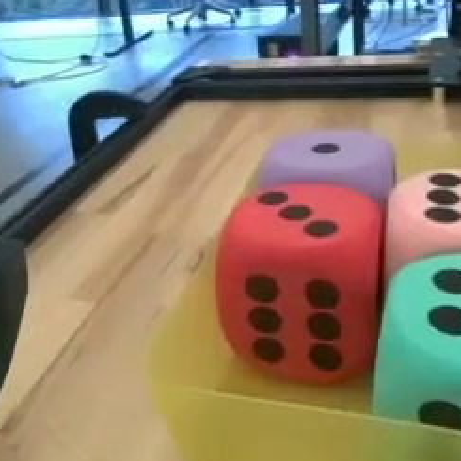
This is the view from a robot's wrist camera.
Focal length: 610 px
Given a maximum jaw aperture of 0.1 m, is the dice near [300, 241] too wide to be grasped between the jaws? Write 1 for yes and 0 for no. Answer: 0
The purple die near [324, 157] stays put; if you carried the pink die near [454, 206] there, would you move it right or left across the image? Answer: left
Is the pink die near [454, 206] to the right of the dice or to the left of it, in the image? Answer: right
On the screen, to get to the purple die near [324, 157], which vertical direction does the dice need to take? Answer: up
